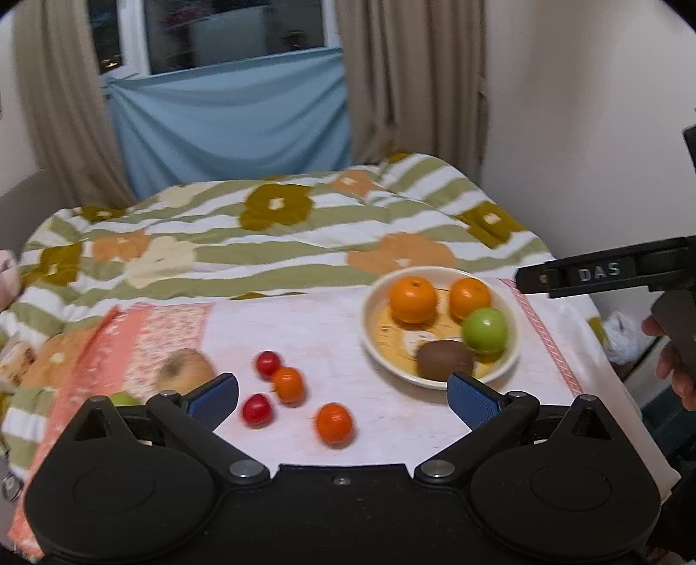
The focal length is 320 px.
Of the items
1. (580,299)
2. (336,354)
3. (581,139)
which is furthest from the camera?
(581,139)

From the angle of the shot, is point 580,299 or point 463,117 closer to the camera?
point 580,299

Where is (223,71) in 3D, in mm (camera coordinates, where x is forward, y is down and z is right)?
(1121, -1045, -536)

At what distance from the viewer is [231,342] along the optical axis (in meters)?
0.396

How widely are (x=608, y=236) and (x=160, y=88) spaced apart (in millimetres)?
1876

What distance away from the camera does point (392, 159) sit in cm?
122.9

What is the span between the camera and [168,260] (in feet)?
2.828

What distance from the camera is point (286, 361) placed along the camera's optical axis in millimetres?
372

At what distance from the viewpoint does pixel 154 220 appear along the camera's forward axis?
1062mm

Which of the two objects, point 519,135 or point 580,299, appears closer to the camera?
point 580,299

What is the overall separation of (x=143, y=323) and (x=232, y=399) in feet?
1.271

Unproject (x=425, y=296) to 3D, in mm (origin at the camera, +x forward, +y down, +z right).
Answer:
(373, -6, 97)

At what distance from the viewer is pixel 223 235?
3.065 ft

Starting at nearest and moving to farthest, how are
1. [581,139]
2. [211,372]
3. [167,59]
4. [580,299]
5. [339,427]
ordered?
[339,427] < [211,372] < [580,299] < [581,139] < [167,59]

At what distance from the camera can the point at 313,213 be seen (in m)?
0.933

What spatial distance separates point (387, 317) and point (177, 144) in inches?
57.27

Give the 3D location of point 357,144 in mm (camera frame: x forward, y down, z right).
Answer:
(1314, -693, 68)

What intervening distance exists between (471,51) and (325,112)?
0.750 m

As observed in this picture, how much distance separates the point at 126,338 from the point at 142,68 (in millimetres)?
1443

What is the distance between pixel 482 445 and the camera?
6.9cm

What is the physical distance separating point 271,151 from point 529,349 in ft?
4.705

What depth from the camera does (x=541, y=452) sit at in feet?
0.195

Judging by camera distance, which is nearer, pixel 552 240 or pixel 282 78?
pixel 552 240
